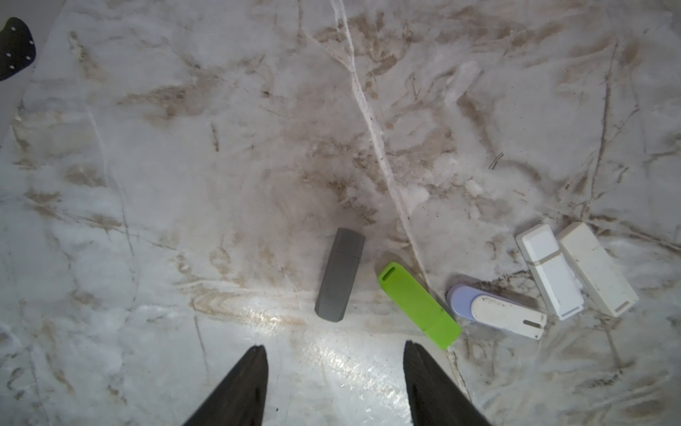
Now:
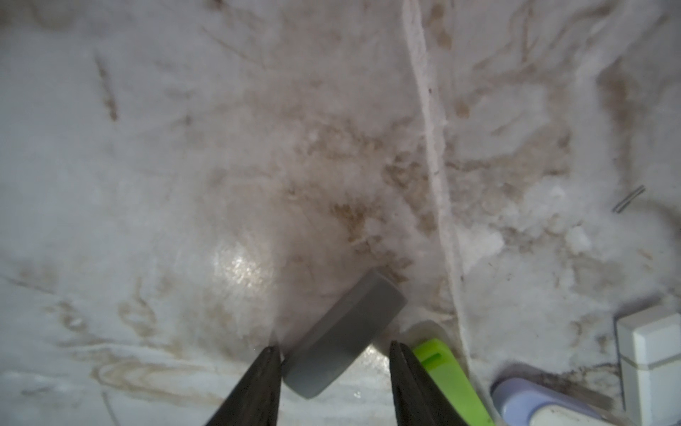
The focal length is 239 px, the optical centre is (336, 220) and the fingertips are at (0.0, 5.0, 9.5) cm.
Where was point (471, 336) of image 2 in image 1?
[423, 257]
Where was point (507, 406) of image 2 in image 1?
[452, 300]
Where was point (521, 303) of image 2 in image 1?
[449, 231]
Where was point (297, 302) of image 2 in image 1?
[312, 242]
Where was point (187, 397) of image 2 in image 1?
[246, 316]
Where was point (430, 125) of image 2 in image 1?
[374, 135]
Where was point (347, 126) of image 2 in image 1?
[331, 140]
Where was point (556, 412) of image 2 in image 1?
[486, 299]
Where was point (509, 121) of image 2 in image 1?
[416, 128]
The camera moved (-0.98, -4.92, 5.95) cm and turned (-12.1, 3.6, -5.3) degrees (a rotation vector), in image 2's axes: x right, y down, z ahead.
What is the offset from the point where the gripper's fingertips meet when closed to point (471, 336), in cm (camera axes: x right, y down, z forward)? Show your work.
Same point in image 1: (423, 257)
Lens distortion: small
With the camera's turn undone = (423, 257) rotated by (12.1, -3.6, 5.3) degrees = (404, 213)
Parallax in y = 213 − 336 = -123 px
Pixels from centre = 213 − 220 = -7 px
Depth = (focal length × move down − pixels from centre × move ahead) / parallax = (239 × (-4.92) − (-7) × 5.95) / (-123) = (-1175.88 − (-41.65)) / (-123) = -1134.23 / (-123) = 9.2 cm
Right of the camera ≈ 5.2 cm
Down from the camera ≈ 4.2 cm
Offset = (right, down, depth) − fingertips = (5.2, 4.2, 9.2) − (0.0, 5.0, 9.5) = (5.2, -0.8, -0.3) cm
Between the fingers? no
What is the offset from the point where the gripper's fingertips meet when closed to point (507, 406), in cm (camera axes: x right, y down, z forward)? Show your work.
Same point in image 1: (452, 300)
Lens distortion: small
With the camera's turn undone = (452, 300) rotated by (12.1, -3.6, 5.3) degrees = (424, 254)
Parallax in y = 254 − 406 = -152 px
Pixels from centre = 254 − 220 = 34 px
Depth = (focal length × move down − pixels from centre × move ahead) / parallax = (239 × (-4.92) − 34 × 5.95) / (-152) = (-1175.88 − 202.3) / (-152) = -1378.18 / (-152) = 9.1 cm
Right of the camera ≈ 6.5 cm
Down from the camera ≈ 6.6 cm
Offset = (right, down, depth) − fingertips = (6.5, 6.6, 9.1) − (0.0, 5.0, 9.5) = (6.5, 1.6, -0.4) cm
Between the fingers? no
